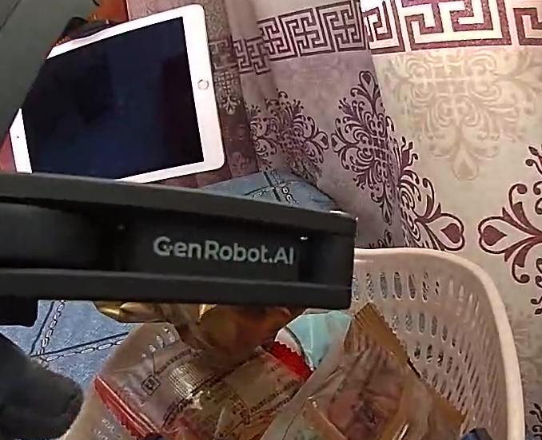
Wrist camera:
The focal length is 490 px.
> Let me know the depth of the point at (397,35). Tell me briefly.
Close to 226 millimeters.
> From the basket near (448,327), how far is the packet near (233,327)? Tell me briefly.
About 104 millimeters, straight-line.
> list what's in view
tablet, patterned curtain-like fabric, basket, wrapped packets, blue denim-look cloth, black gripper part
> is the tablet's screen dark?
yes, it's dark
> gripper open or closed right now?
Can't tell from this view, since the jaws aren't clearly visible.
